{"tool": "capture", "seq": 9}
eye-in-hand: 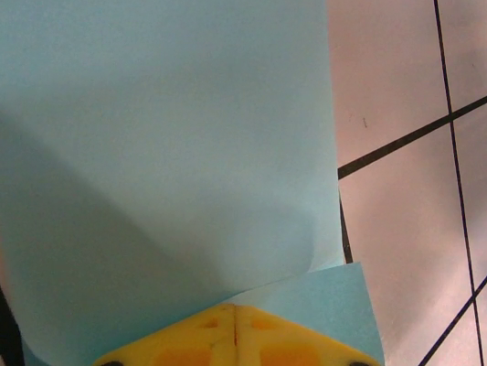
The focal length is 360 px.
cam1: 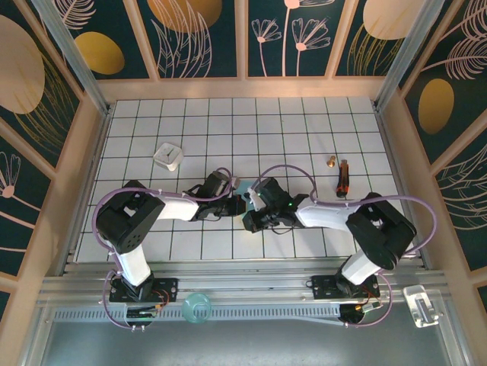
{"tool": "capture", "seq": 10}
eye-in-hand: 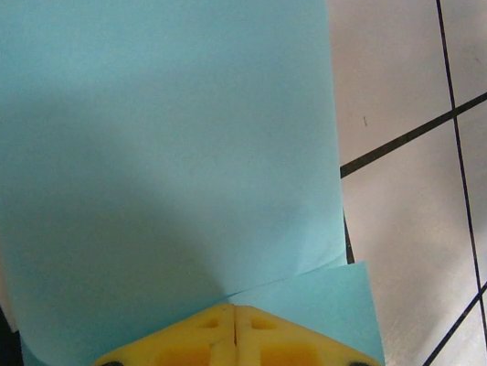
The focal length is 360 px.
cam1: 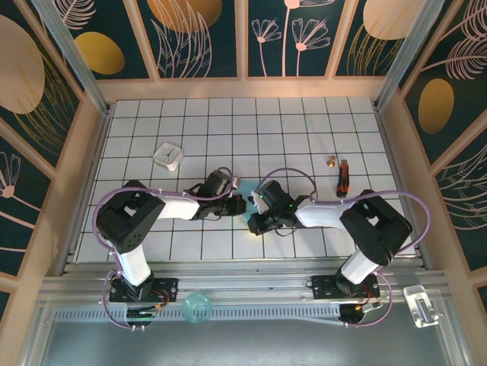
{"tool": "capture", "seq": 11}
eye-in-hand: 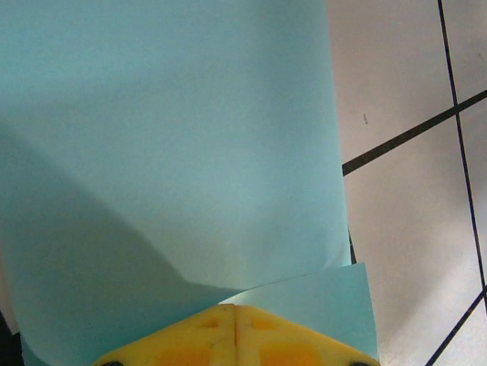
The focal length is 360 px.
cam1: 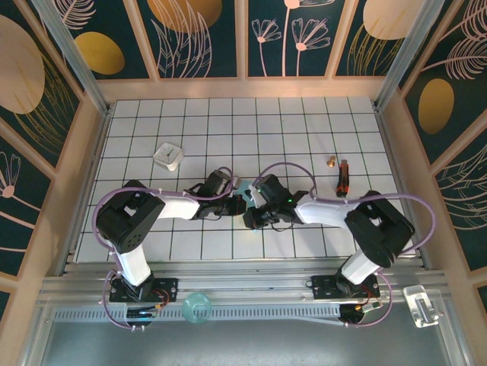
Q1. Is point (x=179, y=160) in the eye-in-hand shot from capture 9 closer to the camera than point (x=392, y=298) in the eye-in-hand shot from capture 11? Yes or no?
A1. yes

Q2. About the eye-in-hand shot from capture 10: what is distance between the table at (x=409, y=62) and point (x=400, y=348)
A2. roughly 11.9 centimeters

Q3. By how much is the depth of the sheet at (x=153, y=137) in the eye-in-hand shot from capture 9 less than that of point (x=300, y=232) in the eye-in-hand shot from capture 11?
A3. 2.9 centimeters

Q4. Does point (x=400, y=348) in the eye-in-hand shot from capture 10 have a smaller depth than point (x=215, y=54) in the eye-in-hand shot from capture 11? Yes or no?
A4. no

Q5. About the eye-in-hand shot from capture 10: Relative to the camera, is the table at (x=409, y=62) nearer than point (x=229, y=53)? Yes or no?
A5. no

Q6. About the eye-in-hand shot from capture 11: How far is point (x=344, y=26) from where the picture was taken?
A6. roughly 12.7 centimeters

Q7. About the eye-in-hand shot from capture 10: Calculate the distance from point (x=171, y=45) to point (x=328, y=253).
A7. roughly 7.9 centimeters

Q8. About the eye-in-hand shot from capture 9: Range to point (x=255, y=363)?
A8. roughly 6.3 centimeters

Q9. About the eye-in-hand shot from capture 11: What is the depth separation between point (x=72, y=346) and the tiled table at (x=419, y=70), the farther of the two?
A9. roughly 8.8 centimeters

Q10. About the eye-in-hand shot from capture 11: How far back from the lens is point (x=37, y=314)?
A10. roughly 6.7 centimeters

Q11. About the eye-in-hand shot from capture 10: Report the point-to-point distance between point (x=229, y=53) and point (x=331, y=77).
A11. roughly 4.2 centimeters

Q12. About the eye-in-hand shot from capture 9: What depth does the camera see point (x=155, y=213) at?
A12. roughly 8.2 centimeters

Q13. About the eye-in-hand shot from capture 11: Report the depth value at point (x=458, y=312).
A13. roughly 18.0 centimeters

